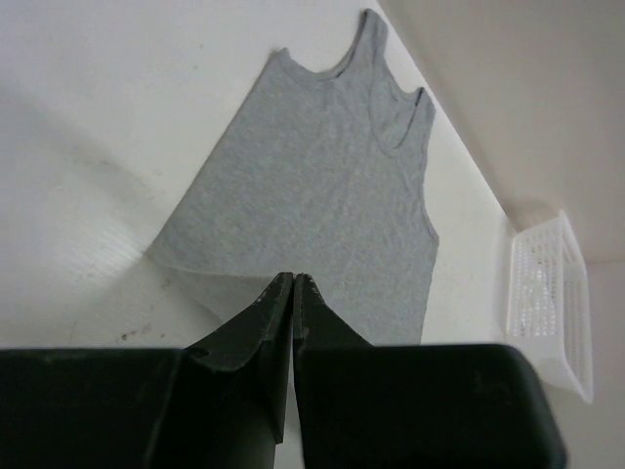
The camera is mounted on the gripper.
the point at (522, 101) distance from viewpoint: 26.1 in
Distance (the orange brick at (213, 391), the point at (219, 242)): No orange brick visible
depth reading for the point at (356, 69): 20.0 in
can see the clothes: 1
